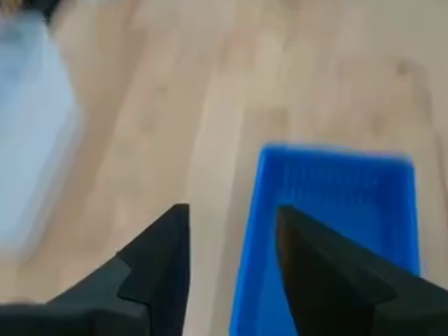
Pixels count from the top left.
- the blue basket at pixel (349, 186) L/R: Right
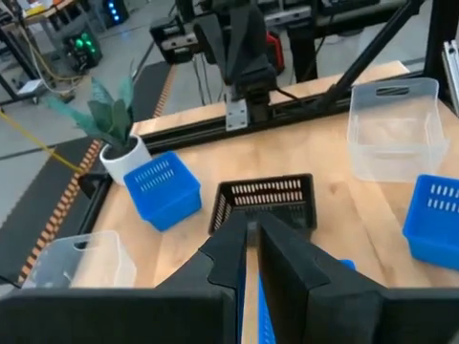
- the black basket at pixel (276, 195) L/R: Right
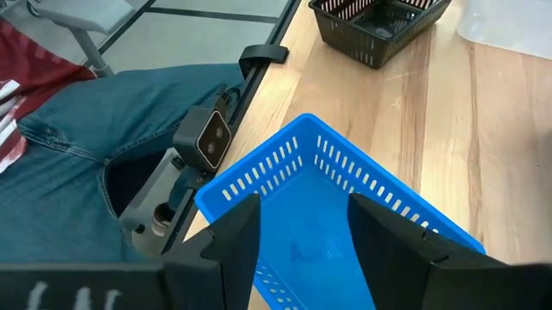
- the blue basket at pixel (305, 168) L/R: Right
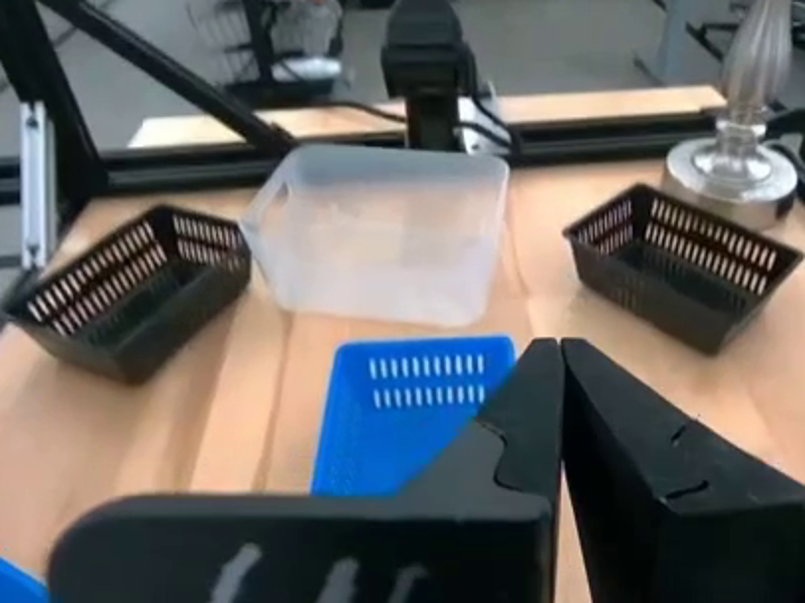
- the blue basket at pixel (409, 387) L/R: Left
